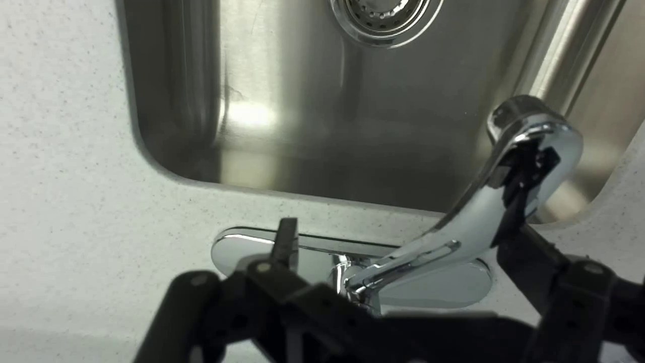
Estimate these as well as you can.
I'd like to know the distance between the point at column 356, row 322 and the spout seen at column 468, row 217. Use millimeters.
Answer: Looks like 92 millimeters.
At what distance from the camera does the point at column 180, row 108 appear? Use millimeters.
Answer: Close to 389 millimeters.
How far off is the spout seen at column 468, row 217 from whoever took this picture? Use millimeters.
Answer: Approximately 157 millimeters.
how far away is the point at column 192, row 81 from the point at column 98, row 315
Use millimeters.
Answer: About 265 millimeters apart.
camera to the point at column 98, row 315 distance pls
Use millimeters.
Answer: About 388 millimeters.
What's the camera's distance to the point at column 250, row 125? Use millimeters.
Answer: 435 millimeters or so.
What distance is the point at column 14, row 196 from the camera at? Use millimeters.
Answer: Approximately 316 millimeters.
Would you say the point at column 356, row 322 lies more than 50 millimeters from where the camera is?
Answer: Yes
